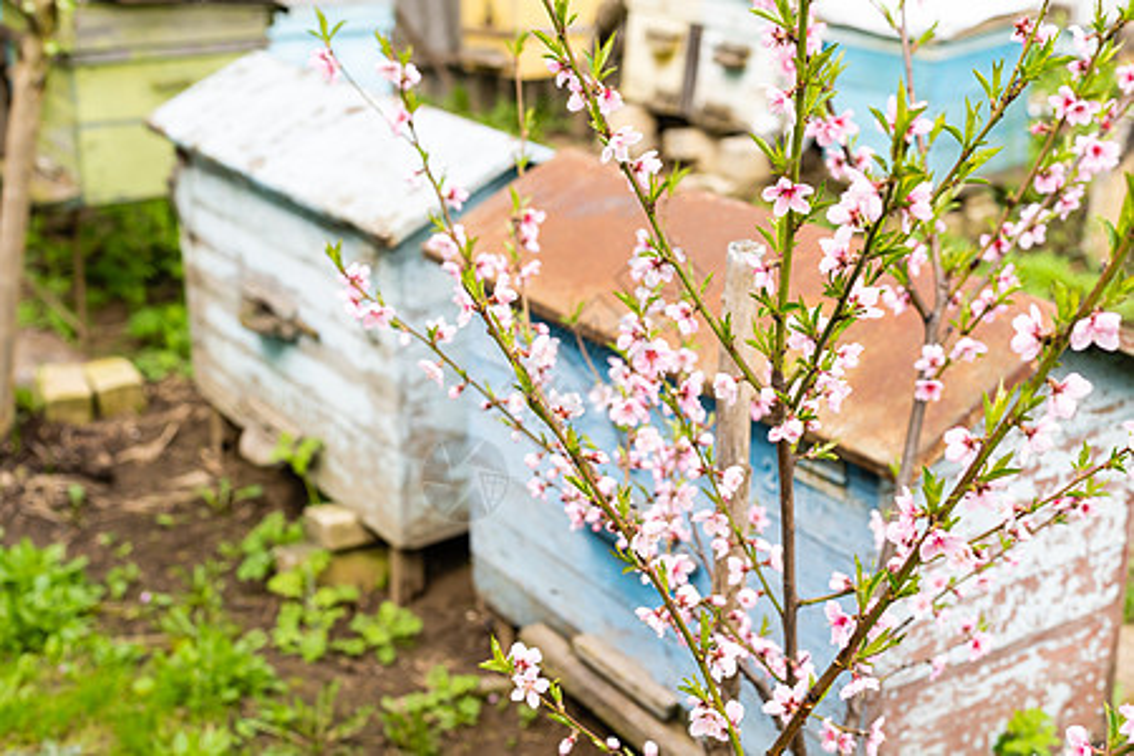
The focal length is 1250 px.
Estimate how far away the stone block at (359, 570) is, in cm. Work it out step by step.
Endpoints: (320, 577), (389, 570)
True size: about 28.6 cm
Size in pixels = sqrt((389 - 320)^2 + (577 - 570)^2) = 69 px
Depth = focal length * true size / size in pixels = 1250 * 28.6 / 69 = 518.1 cm
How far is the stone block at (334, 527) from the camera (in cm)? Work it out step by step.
Endpoints: (306, 536), (374, 537)
True size: about 27.3 cm
Size in pixels = sqrt((374 - 306)^2 + (537 - 536)^2) = 68 px
Depth = focal length * true size / size in pixels = 1250 * 27.3 / 68 = 501.8 cm
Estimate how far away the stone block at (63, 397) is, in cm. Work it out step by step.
Endpoints: (64, 363), (64, 422)
True size: about 30.8 cm
Size in pixels = 422 - 363 = 59 px
Depth = focal length * true size / size in pixels = 1250 * 30.8 / 59 = 652.5 cm
